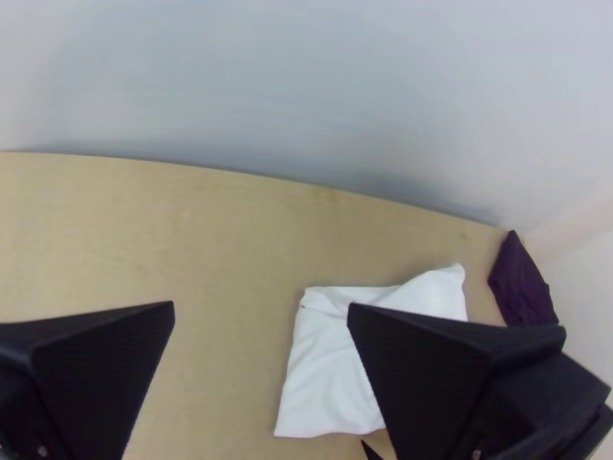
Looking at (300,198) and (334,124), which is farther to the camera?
(300,198)

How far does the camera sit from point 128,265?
298mm

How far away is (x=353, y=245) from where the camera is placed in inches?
16.58

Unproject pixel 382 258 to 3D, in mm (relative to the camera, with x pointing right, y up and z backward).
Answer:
(116, -42, -432)

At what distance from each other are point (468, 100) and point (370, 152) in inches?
6.86

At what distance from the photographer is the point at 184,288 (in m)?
0.31

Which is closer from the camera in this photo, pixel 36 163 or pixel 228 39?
pixel 228 39

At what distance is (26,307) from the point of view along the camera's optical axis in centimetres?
22.3

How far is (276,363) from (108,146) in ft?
1.22

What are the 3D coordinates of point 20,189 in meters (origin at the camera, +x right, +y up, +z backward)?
(-0.400, 0.062, -0.265)

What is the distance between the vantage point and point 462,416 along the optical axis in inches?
1.85

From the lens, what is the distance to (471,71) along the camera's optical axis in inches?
11.43

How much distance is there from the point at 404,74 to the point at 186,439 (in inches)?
19.26

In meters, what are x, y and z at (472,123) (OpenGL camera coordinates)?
(0.262, 0.161, -0.379)

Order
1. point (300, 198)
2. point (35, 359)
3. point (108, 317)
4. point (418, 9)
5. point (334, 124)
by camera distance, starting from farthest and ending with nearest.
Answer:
1. point (300, 198)
2. point (334, 124)
3. point (418, 9)
4. point (108, 317)
5. point (35, 359)

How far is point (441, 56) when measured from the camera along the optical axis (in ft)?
0.90

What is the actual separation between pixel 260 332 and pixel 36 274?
11.63 inches

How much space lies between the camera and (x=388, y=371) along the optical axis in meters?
0.08

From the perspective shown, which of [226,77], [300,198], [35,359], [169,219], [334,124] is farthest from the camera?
[300,198]

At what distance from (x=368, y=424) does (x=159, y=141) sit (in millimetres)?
475

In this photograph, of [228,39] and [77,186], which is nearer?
[228,39]

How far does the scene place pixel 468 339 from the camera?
0.174ft

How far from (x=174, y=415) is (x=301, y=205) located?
31.8cm
